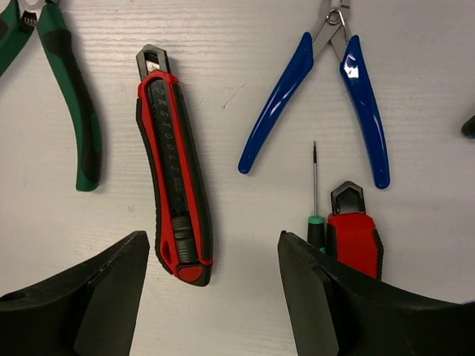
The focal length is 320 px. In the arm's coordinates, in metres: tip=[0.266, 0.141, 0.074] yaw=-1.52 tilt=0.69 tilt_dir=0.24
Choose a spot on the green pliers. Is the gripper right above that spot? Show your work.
Green pliers: pixel (23, 15)
Spot straight below the gripper: (230, 205)
Offset right in the image ≈ -0.132 m
Offset up in the image ≈ 0.126 m
Image right, in the arm's axes = (cos(yaw), sin(yaw)) = (cos(-1.52), sin(-1.52)) = (0.051, -0.999)
Image up, in the arm's axes = (-sin(yaw), cos(yaw)) = (0.999, 0.051)
Move = offset right * image right + offset up * image up = -0.132 * (0.051, -0.999) + 0.126 * (0.999, 0.051) = (0.119, 0.138) m
Goal = tip + move = (0.266, 0.141) + (0.119, 0.138) = (0.385, 0.279) m
Length of the move = sqrt(0.119^2 + 0.138^2) = 0.182 m
Lined up (within 0.02 m)? 0.182 >= 0.02, so no
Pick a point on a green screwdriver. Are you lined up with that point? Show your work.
Green screwdriver: pixel (316, 221)
Spot straight below the gripper: (230, 205)
Offset right in the image ≈ 0.057 m
Offset up in the image ≈ -0.008 m
Image right, in the arm's axes = (cos(yaw), sin(yaw)) = (cos(-1.52), sin(-1.52)) = (0.051, -0.999)
Image up, in the arm's axes = (-sin(yaw), cos(yaw)) = (0.999, 0.051)
Move = offset right * image right + offset up * image up = 0.057 * (0.051, -0.999) + (-0.008) * (0.999, 0.051) = (-0.005, -0.057) m
Goal = tip + move = (0.266, 0.141) + (-0.005, -0.057) = (0.261, 0.084) m
Length of the move = sqrt((-0.005)^2 + (-0.057)^2) = 0.057 m
Lined up (within 0.02 m)? 0.057 >= 0.02, so no
